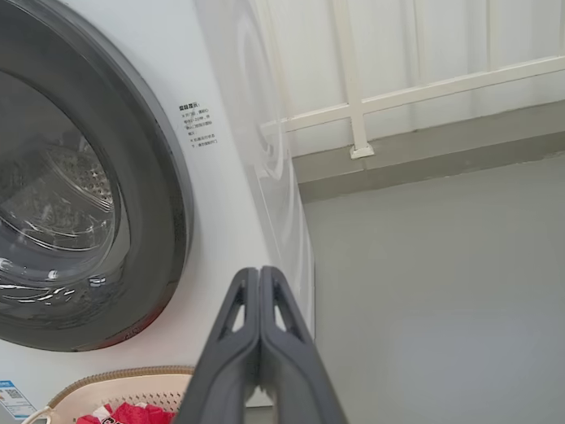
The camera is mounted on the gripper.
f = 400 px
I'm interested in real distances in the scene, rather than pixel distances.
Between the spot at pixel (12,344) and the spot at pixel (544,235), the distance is 1089 mm.
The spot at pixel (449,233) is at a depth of 1016 mm.
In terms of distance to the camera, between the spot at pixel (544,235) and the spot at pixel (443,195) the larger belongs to the spot at pixel (443,195).
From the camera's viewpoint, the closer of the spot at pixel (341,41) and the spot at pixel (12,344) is the spot at pixel (12,344).
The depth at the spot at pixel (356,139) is 1371 mm.
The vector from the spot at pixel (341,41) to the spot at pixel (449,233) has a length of 651 mm.
